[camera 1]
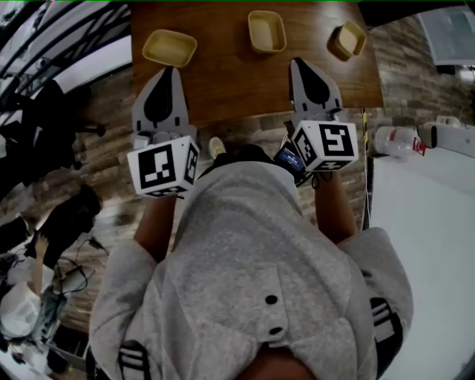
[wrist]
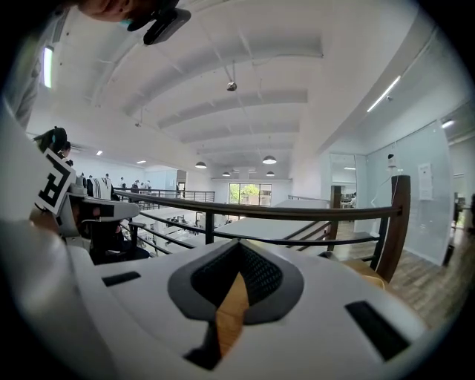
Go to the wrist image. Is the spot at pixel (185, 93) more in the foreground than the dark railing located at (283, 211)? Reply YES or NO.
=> NO
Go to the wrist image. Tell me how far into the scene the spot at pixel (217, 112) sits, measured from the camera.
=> Roughly 3.33 m
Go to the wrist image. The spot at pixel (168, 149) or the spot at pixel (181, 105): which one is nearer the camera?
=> The spot at pixel (181, 105)
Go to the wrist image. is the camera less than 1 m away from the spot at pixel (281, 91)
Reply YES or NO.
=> NO
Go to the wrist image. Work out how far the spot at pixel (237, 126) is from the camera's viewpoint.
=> Roughly 4.14 m
